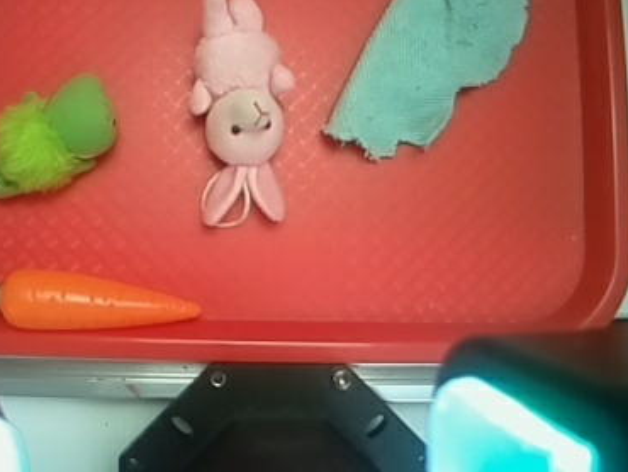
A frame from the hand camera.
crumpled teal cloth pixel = [440, 29]
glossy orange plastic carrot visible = Y
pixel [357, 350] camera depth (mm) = 273
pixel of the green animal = [50, 138]
